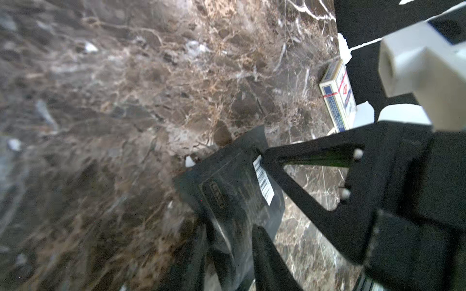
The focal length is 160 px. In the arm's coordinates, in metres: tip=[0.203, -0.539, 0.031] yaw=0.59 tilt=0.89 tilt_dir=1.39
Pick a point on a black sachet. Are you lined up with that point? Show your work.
Black sachet: at (235, 196)
Spot straight below the gripper: (224, 231)
Gap right in the picture ≈ 0.009 m
Gap up in the picture ≈ 0.018 m
Picture right, in the arm's axes = (cos(yaw), sin(yaw)) = (cos(0.59), sin(0.59)) = (0.831, 0.556)
Picture up, in the arm's axes = (-sin(yaw), cos(yaw)) = (-0.556, 0.831)
Move = gap right × picture right + gap up × picture up = 0.009 × (0.831, 0.556) + 0.018 × (-0.556, 0.831) = (-0.003, 0.020) m
New position = tip + move = (0.203, -0.539) + (-0.003, 0.020) = (0.200, -0.519) m
Length of the move = √((-0.003)² + 0.020²) = 0.02022 m
Lined up (within 0.02 m)? 0.02022 ≥ 0.02, so no
